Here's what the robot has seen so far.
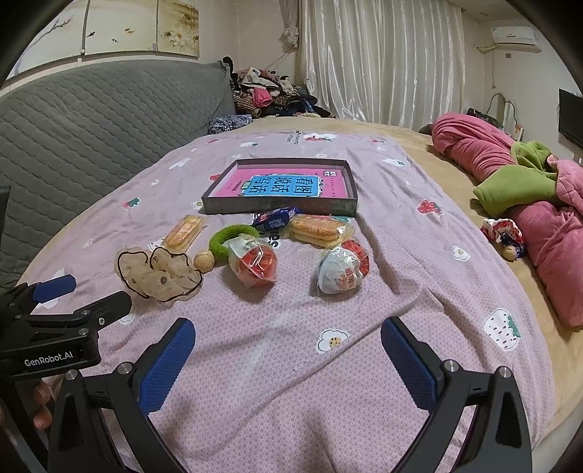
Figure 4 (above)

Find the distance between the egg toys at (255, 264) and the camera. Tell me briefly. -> About 0.232 m from the camera.
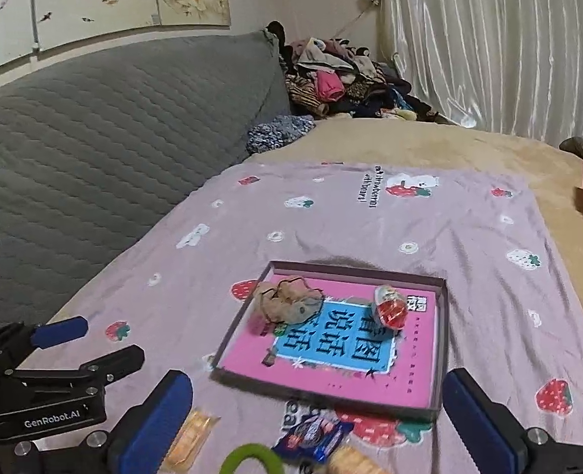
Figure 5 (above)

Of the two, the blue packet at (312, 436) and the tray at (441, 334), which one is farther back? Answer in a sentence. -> The tray is farther.
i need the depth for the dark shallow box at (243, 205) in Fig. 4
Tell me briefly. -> 0.411 m or so.
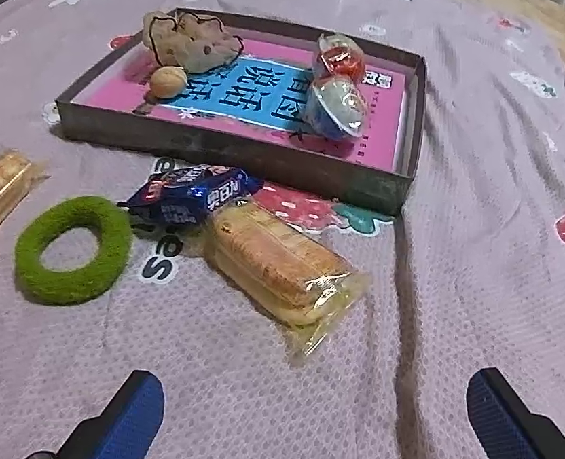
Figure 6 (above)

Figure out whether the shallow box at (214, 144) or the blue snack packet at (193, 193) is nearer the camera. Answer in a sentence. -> The blue snack packet is closer to the camera.
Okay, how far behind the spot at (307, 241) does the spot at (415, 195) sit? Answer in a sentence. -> It's 0.076 m farther away.
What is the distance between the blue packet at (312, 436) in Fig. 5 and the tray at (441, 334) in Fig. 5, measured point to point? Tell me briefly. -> Straight line: 0.228 m.
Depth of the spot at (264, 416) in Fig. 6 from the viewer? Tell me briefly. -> Maybe 0.179 m.
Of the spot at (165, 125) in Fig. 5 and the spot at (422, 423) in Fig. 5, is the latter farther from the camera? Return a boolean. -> False
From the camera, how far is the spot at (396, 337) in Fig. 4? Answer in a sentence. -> The depth is 0.090 m.
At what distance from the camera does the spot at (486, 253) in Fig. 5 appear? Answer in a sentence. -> It's about 0.495 m away.
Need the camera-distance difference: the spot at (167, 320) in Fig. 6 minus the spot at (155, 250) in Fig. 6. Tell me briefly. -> -0.037 m.
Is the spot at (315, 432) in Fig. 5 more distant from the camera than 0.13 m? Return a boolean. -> True
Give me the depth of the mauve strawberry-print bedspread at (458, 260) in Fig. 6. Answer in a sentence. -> The depth is 0.257 m.
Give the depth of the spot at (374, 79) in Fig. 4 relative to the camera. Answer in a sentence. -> That's 1.842 m.
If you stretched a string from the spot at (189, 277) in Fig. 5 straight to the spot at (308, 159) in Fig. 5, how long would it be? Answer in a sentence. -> I'd say 0.644 m.
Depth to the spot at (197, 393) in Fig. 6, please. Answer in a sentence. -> It's 0.183 m away.
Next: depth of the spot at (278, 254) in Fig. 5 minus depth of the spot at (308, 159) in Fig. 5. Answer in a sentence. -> That's about -0.467 m.
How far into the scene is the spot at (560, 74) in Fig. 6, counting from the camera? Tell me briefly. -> 0.538 m or so.
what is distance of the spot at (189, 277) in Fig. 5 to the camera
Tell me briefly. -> 0.588 m from the camera.
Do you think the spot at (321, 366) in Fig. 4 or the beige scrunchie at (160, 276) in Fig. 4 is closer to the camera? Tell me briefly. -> The spot at (321, 366) in Fig. 4, I think.
